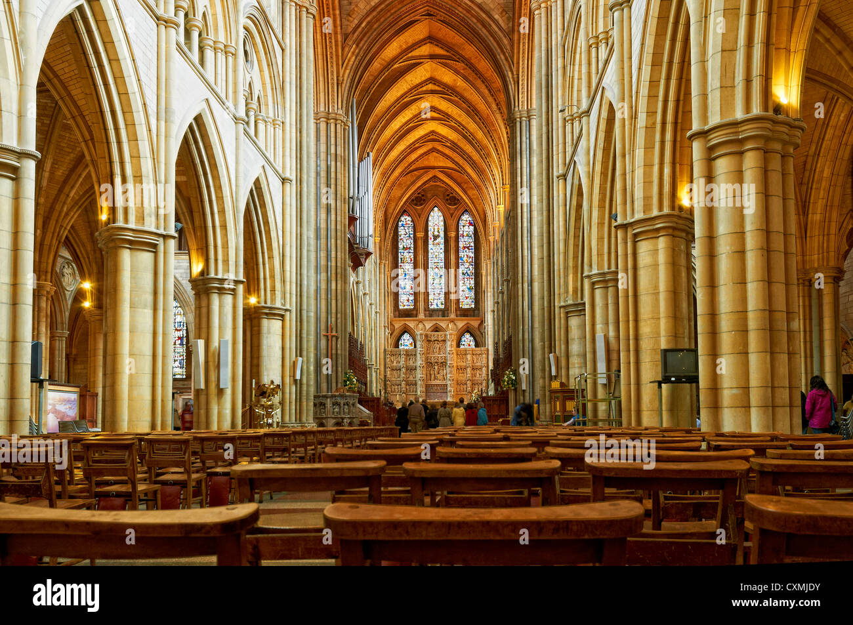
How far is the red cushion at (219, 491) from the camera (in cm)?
528.1
